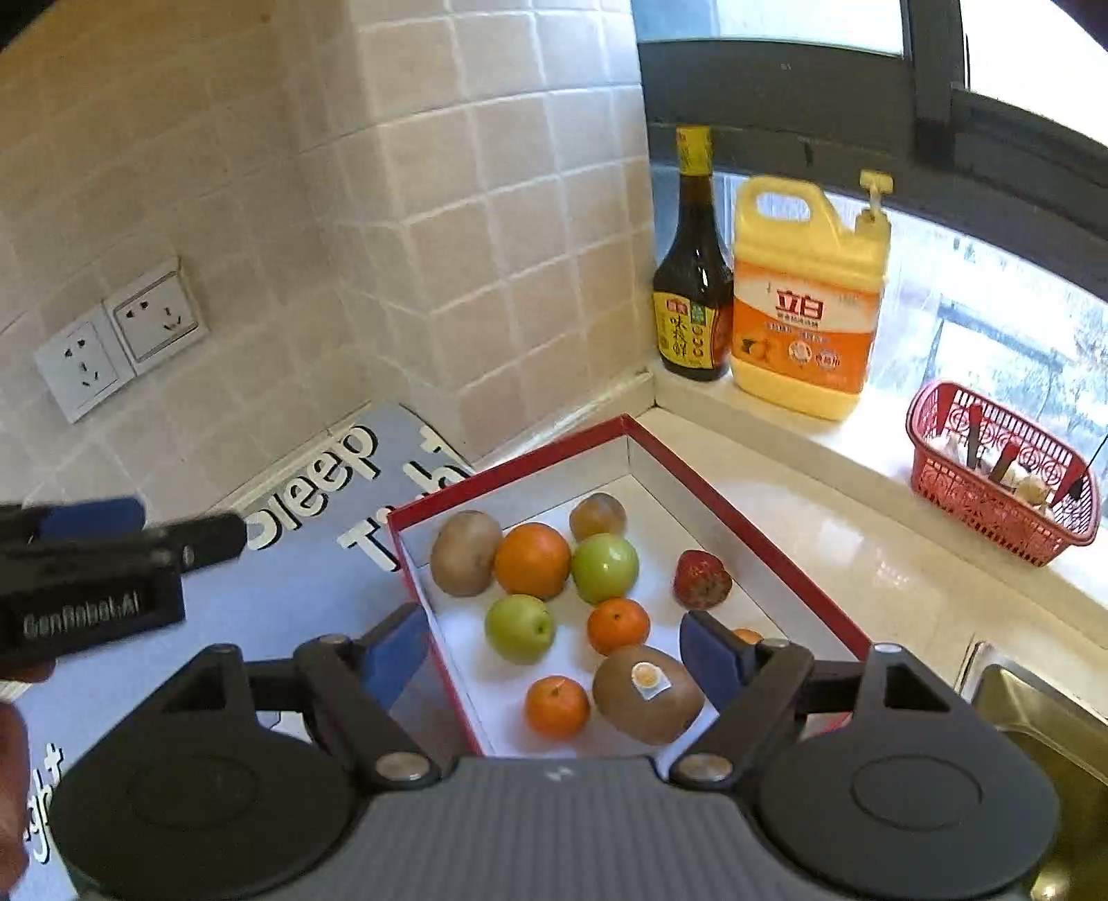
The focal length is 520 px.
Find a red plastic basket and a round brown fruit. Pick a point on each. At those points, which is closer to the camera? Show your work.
Red plastic basket: at (967, 495), depth ≈ 33.1 cm
Round brown fruit: at (597, 514), depth ≈ 39.8 cm
Comparison: 33.1 < 39.8
Answer: red plastic basket
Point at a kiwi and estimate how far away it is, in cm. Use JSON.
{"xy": [640, 714], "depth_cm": 26.7}
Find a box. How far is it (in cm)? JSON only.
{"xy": [675, 511], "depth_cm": 42.1}
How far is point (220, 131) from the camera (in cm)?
30.9
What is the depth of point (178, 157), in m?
0.295
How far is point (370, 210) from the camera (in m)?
0.335
